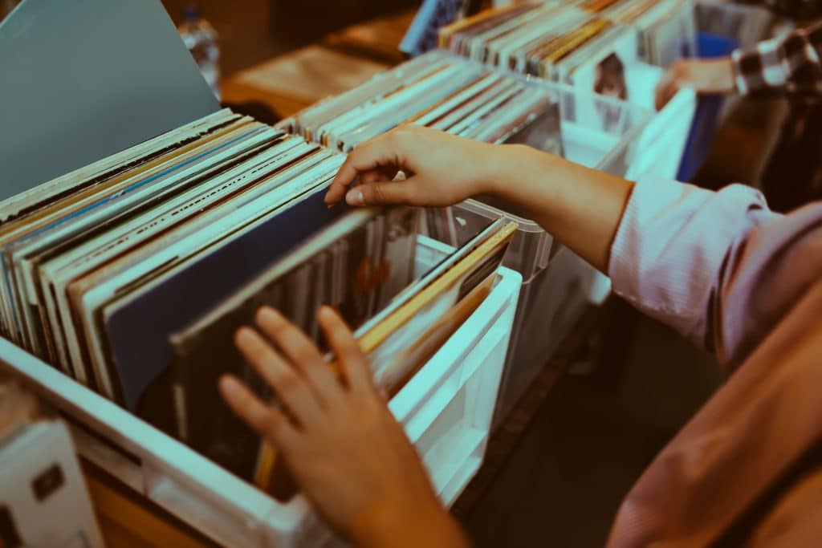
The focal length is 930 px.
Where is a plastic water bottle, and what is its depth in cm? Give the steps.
Position in the image: (202, 45)
Edge pixels: (189, 6), (218, 98)
Size in pixels = sqrt((218 - 189)**2 + (98 - 6)**2) = 96 px
Real size ~ 17.0 cm
Distance = focal length * real size / size in pixels = 930 * 17.0 / 96 = 164.7 cm
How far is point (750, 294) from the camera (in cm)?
75.6
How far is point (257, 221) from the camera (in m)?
0.711
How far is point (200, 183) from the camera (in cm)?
74.8
